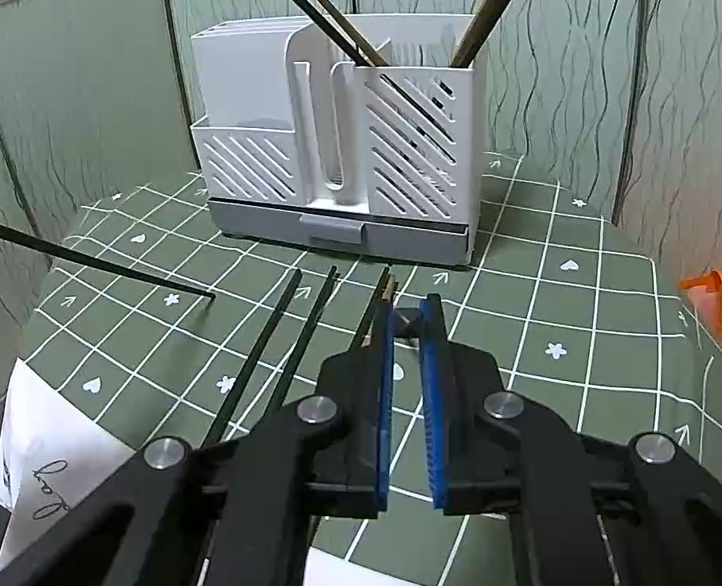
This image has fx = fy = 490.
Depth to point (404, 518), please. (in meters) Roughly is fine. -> Around 0.24 meters
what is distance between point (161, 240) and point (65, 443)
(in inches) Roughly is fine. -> Around 9 inches
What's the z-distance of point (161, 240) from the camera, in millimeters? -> Around 452 millimeters
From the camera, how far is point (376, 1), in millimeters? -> Around 668 millimeters
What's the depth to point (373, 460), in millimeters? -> Around 79 millimeters
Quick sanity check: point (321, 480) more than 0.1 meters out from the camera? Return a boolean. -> False
